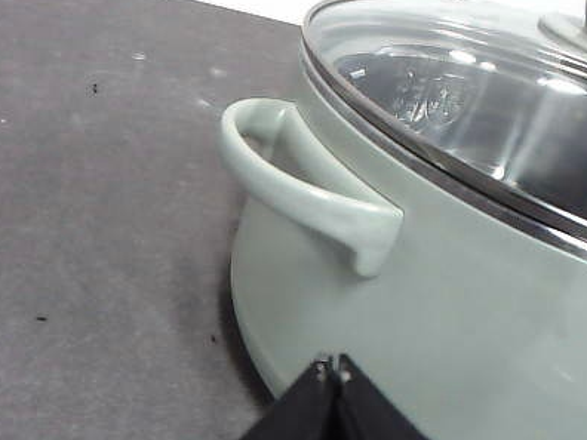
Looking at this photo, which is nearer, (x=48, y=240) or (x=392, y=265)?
(x=392, y=265)

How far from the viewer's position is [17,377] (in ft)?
0.872

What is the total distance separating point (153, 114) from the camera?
19.00 inches

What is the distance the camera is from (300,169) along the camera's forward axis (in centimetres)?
22.2

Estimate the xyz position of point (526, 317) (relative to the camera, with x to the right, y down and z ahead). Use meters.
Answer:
(0.065, 0.027, 0.185)

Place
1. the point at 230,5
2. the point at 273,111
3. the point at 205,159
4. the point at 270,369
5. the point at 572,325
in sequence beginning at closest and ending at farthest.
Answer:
1. the point at 572,325
2. the point at 273,111
3. the point at 270,369
4. the point at 205,159
5. the point at 230,5

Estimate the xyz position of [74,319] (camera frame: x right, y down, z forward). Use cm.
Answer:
(-9.5, 4.3, 29.9)

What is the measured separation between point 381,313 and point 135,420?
11.3cm

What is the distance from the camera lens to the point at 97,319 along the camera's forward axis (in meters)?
0.302

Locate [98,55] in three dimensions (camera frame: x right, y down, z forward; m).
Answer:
(-0.152, -0.129, 0.544)

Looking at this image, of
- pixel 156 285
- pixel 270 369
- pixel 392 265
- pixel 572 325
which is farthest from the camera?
pixel 156 285

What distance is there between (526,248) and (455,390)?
0.174 ft

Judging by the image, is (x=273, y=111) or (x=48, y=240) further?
(x=48, y=240)

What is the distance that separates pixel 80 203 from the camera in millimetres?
371

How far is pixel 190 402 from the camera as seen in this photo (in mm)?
275

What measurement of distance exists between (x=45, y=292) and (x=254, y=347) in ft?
0.342

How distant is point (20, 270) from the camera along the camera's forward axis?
316mm

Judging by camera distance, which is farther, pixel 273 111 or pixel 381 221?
pixel 273 111

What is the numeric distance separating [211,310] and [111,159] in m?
0.142

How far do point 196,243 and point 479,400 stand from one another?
20.3 cm

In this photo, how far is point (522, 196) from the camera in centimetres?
17.4

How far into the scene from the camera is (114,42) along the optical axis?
22.61 inches

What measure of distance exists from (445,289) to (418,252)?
0.013 meters
